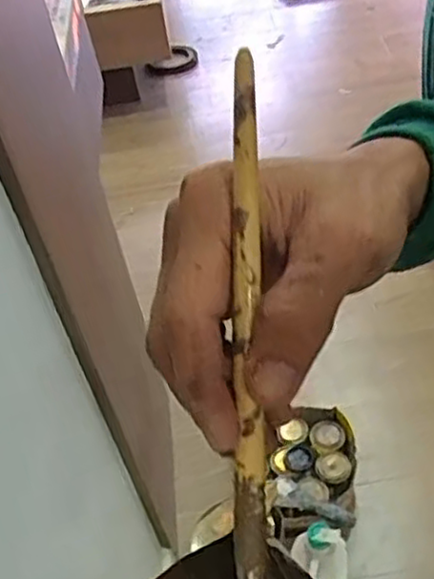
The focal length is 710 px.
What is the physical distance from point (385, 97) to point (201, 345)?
2.593m

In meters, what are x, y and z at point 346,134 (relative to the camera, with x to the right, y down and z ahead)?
(0.468, -0.554, 2.552)

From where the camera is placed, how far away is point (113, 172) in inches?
89.54

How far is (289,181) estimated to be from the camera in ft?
0.776

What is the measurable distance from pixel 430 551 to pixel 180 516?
20.72 inches

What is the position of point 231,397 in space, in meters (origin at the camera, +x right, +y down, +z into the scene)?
(0.005, 0.034, 0.225)

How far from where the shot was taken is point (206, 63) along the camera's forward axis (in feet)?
9.290

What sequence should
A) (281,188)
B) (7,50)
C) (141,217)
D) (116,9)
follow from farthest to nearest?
(116,9)
(141,217)
(7,50)
(281,188)

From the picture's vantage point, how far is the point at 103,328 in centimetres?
163.9

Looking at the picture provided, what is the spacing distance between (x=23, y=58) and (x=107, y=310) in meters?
0.649

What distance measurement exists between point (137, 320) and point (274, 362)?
1484mm

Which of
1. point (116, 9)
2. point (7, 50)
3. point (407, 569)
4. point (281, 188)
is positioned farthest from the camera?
point (116, 9)

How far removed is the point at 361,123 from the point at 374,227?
2458 mm

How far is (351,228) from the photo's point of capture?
0.735 ft

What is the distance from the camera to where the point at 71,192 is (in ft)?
5.767

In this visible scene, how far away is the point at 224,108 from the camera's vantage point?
2.682 m

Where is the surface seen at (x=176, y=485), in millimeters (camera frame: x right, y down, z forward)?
(-86, 423, 1512)

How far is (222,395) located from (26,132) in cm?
165.3

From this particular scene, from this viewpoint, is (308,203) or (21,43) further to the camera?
(21,43)

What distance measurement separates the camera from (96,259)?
1718mm

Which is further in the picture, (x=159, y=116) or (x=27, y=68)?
(x=159, y=116)

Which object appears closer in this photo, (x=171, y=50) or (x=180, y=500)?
(x=180, y=500)

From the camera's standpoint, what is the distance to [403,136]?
292 mm
